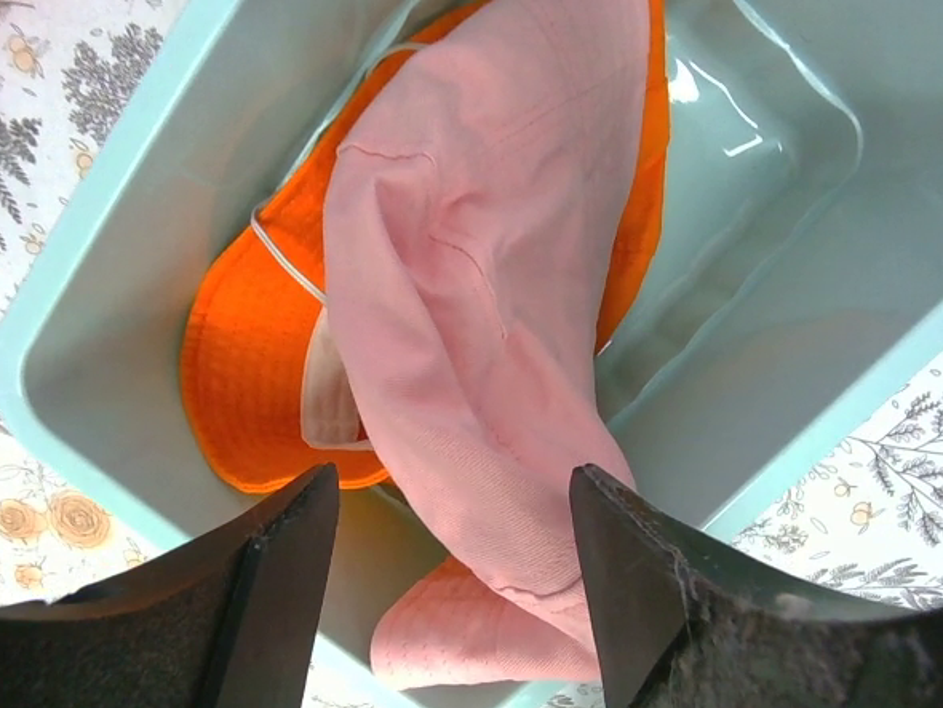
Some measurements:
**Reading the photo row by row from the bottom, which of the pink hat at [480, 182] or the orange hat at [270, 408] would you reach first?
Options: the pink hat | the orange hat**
the orange hat

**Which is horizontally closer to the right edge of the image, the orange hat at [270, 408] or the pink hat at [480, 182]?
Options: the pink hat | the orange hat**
the pink hat

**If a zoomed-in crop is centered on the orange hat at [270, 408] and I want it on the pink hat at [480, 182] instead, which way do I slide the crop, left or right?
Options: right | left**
right

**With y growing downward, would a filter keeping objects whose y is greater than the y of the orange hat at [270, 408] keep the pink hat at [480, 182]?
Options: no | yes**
no

